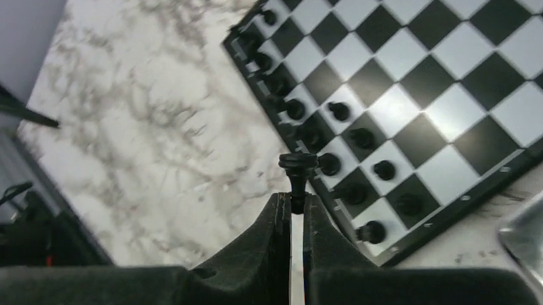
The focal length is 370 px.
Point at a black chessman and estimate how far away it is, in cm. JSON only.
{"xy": [372, 232], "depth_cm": 27.6}
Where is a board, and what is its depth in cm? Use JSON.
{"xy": [476, 47], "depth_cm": 26.0}
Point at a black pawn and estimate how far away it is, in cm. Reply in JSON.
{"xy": [383, 169], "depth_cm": 27.9}
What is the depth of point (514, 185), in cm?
25.1
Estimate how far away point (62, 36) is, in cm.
60.5
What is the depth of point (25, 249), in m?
0.495
